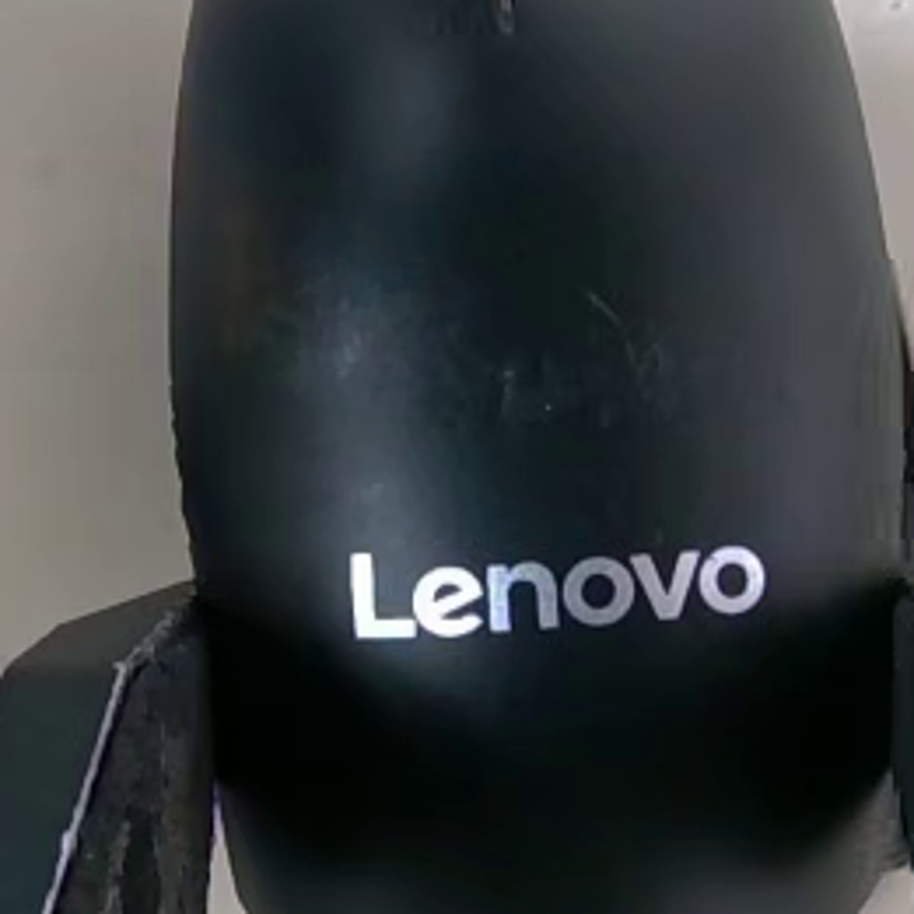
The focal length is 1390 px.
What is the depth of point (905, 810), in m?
0.093
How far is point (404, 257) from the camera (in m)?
0.094
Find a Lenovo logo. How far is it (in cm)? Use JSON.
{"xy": [520, 593], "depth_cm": 8.8}
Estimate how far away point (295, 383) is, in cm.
9.5
